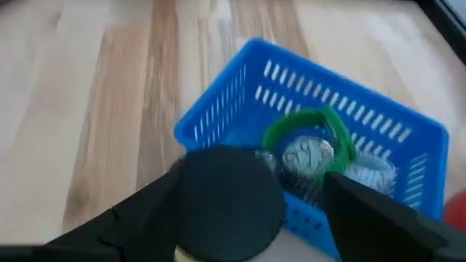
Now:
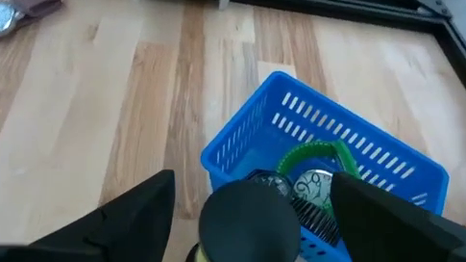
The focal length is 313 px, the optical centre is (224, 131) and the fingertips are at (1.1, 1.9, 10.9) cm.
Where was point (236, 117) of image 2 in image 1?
[212, 89]
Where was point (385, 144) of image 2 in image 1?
[378, 106]
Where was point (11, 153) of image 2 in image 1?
out of view
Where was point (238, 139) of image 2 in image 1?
[218, 113]
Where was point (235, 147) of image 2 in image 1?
[216, 123]
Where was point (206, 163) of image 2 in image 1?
[181, 138]
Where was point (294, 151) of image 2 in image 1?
[280, 123]
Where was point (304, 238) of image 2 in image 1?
[295, 209]
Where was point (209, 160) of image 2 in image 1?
[185, 135]
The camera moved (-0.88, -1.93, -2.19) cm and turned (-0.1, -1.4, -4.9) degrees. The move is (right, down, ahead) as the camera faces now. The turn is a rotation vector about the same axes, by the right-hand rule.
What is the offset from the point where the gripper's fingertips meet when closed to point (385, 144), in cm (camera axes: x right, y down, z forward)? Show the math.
Match in image 1: (378, 106)
Lens distortion: small
Corrected for the turn = (378, 106) rotated by (0.1, 1.4, 4.9) degrees = (389, 119)
Parallax in y = 119 - 144 = -25 px
Pixels from centre = 119 - 131 = -12 px
Depth = (focal length * move down - pixels from centre * move ahead) / parallax = (313 * (-1.93) - (-12) * (-2.19)) / (-25) = (-604.09 - 26.28) / (-25) = -630.37 / (-25) = 25.2 cm
Right of the camera = (x - centre x) * depth / focal length = (385 - 224) * 25.2 / 313 = 13.0 cm
Down from the camera = (y - centre y) * depth / focal length = (144 - 131) * 25.2 / 313 = 1.0 cm
Offset = (right, down, depth) - fingertips = (13.0, 1.0, 25.2) - (1.1, 1.9, 10.9) = (11.9, -0.9, 14.3) cm
Between the fingers? no
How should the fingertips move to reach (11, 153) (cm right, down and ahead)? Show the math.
Match in image 1: out of view, so can't triangulate
Depth by eye ≈ 23.8 cm
Right of the camera ≈ -16.4 cm
Down from the camera ≈ 1.7 cm
Offset = (right, down, depth) - fingertips = (-16.4, 1.7, 23.8) - (1.1, 1.9, 10.9) = (-17.5, -0.2, 12.9) cm
Between the fingers? no
